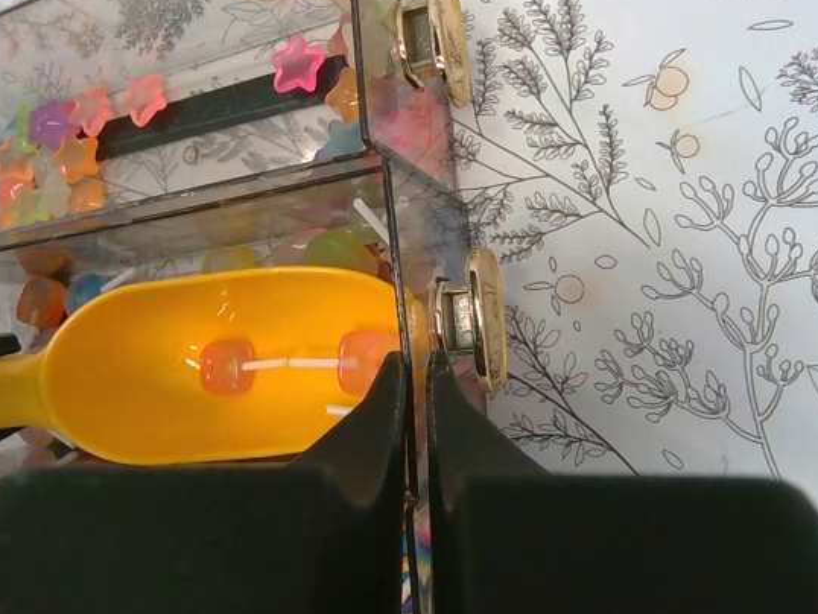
The approach depth from the fingertips to the scoop is about 1.9 cm.
